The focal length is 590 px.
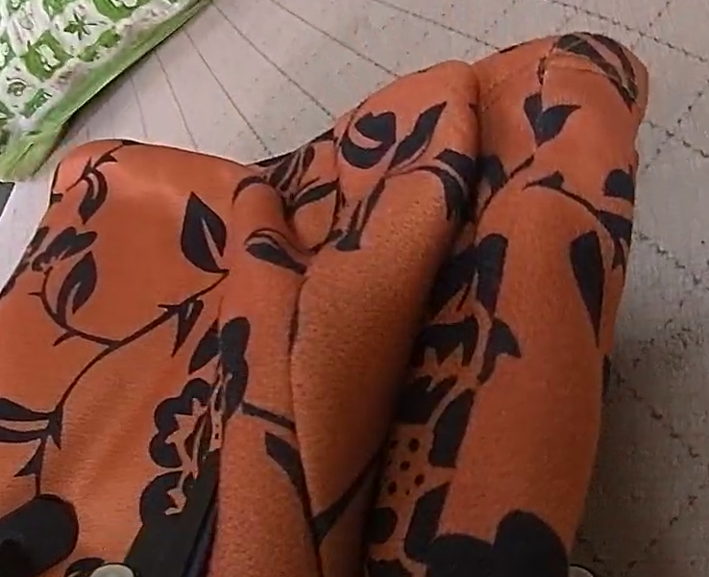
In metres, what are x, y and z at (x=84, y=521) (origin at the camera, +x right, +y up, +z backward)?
(-0.077, -0.066, -0.148)

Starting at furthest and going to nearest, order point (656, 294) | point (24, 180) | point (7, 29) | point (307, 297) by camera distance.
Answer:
1. point (24, 180)
2. point (7, 29)
3. point (656, 294)
4. point (307, 297)

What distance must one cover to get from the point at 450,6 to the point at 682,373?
203 millimetres

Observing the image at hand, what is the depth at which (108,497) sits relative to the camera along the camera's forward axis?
0.150 metres

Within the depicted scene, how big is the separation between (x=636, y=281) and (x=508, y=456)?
94 millimetres

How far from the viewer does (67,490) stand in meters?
0.153

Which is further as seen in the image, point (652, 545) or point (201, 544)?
point (652, 545)

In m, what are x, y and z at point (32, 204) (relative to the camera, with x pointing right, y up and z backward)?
(-0.322, 0.087, -0.532)

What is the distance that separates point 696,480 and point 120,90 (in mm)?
544

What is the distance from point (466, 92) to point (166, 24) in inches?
16.19

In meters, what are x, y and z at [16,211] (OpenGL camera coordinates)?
(-0.367, 0.087, -0.571)

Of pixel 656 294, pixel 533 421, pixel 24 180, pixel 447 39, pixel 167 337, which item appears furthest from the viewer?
pixel 24 180

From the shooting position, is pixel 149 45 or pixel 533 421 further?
pixel 149 45

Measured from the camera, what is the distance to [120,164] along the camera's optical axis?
0.213 m

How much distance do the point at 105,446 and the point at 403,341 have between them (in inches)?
4.17

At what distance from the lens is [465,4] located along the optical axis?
251 mm

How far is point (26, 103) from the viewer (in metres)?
0.479

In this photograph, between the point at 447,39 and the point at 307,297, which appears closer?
the point at 307,297

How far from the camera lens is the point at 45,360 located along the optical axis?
6.96 inches

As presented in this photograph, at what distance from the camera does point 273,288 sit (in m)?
0.112

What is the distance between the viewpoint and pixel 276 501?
0.082 m

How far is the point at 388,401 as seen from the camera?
9.2cm

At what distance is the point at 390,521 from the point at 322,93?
0.243 m
